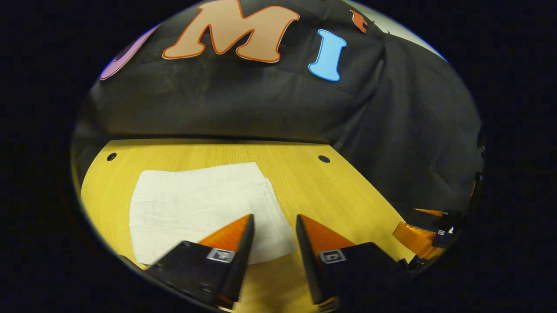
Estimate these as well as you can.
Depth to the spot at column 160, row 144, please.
0.366 m
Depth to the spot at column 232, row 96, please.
0.340 m
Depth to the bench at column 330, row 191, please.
0.388 m
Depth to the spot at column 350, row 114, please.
0.566 m
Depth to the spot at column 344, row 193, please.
0.395 m
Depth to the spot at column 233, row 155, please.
0.435 m
